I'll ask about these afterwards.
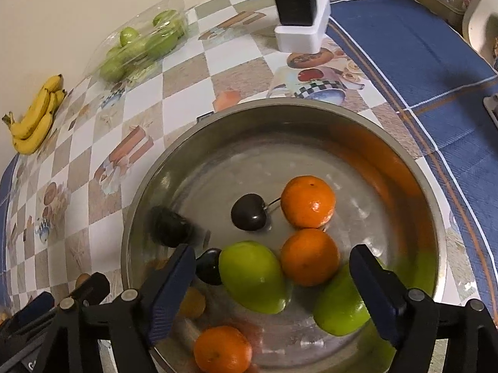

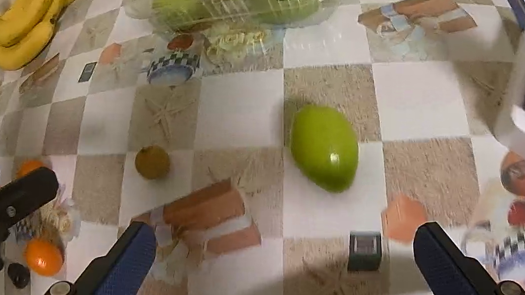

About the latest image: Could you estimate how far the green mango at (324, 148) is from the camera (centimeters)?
Maybe 17.0cm.
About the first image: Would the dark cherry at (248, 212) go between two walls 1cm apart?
Nope.
